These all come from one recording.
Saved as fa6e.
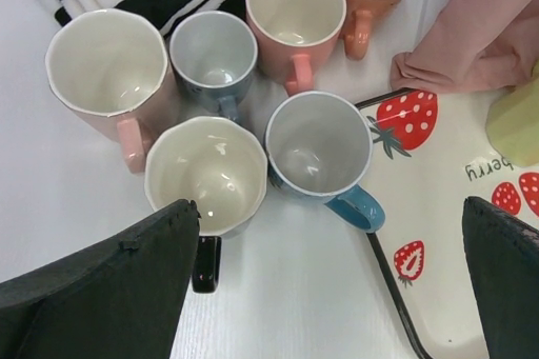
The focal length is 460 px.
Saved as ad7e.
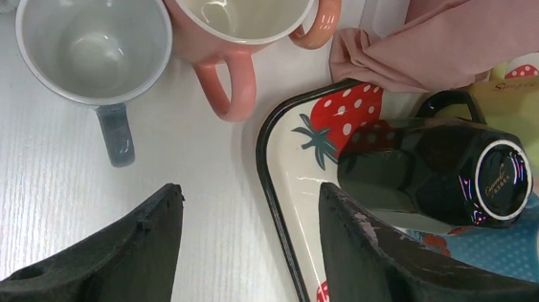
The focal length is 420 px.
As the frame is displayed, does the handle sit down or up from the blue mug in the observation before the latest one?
Down
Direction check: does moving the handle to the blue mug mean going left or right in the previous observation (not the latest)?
Left
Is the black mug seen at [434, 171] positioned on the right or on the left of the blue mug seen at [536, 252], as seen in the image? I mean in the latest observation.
Left
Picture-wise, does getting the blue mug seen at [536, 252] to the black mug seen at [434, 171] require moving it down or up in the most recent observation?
Up
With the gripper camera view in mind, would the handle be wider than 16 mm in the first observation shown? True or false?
True
